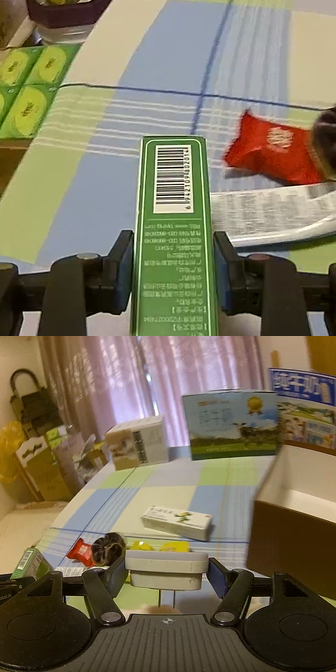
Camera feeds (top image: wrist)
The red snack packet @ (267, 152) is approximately 0.038 metres in width.
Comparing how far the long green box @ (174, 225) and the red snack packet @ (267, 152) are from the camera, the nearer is the long green box.
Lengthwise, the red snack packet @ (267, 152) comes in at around 0.060 metres.
